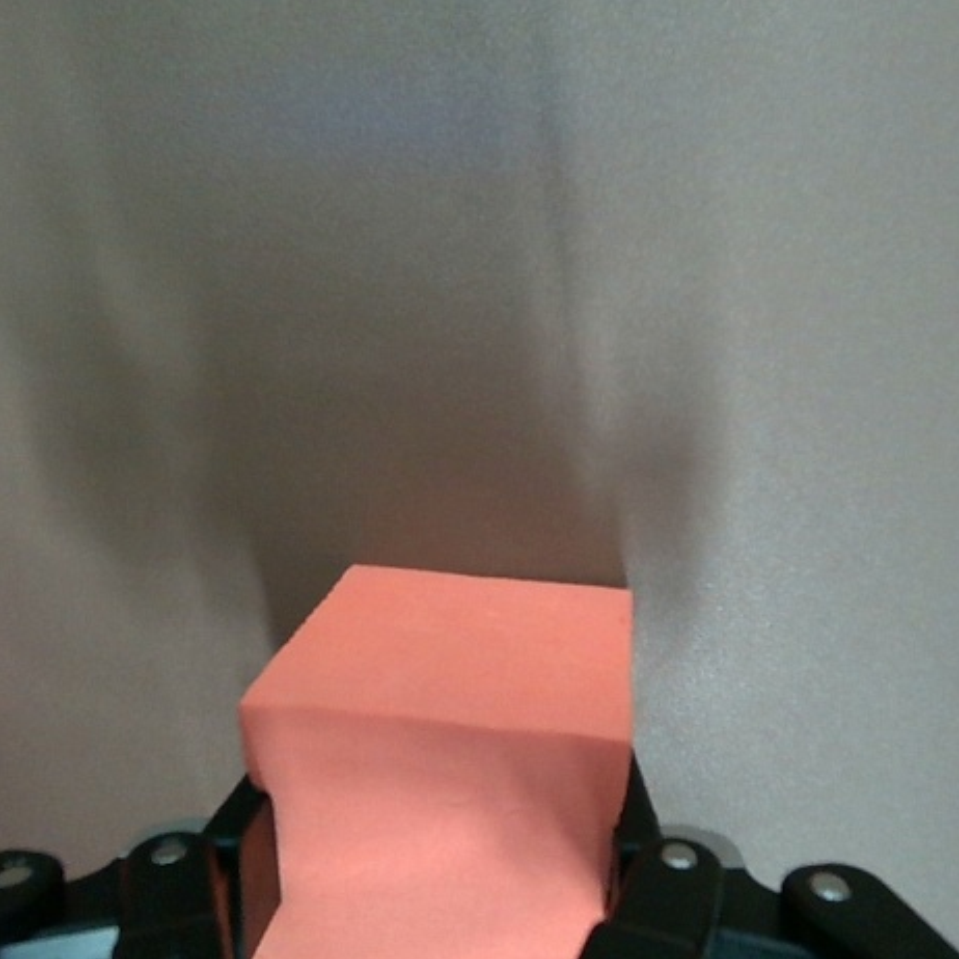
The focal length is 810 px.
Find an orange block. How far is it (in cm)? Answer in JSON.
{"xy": [436, 731], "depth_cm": 11.7}
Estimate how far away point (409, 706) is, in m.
0.120
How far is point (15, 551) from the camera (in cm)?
18.2
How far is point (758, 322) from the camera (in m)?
0.157
